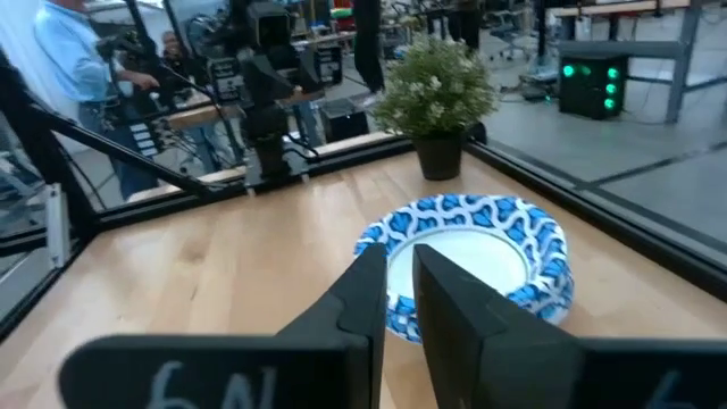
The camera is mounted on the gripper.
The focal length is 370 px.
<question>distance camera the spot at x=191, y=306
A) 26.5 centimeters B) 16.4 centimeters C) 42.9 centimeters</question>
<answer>C</answer>
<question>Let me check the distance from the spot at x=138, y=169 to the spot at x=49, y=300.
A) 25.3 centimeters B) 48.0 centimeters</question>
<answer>A</answer>
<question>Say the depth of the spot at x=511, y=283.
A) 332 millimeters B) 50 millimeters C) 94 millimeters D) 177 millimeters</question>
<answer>A</answer>
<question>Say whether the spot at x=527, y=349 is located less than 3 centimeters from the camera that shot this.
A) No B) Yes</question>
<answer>A</answer>
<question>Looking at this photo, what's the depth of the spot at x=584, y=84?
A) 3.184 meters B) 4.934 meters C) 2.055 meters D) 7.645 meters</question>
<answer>A</answer>
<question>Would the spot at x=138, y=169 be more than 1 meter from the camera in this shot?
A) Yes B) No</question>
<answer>B</answer>
